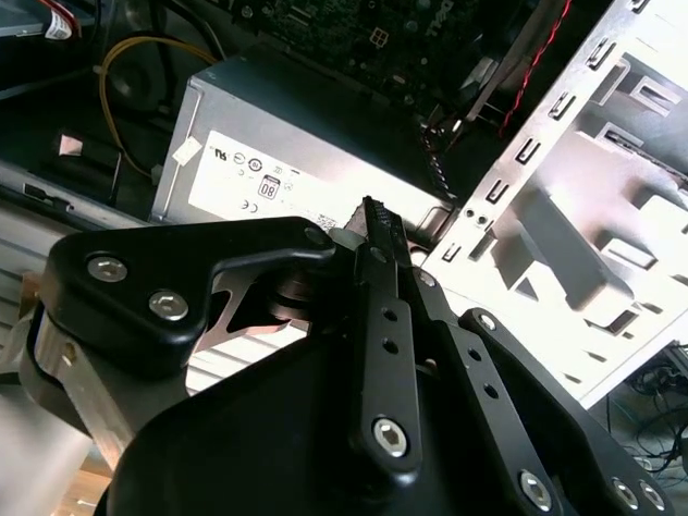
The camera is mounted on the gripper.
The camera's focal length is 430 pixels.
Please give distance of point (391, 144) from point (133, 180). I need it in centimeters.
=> Roughly 16.2 centimeters in a straight line.
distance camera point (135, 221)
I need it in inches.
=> It's 8.7 inches away.
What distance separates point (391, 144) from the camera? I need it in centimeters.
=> I'd estimate 25.5 centimeters.
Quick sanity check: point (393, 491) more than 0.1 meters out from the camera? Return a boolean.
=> False
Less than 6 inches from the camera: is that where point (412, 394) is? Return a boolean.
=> True
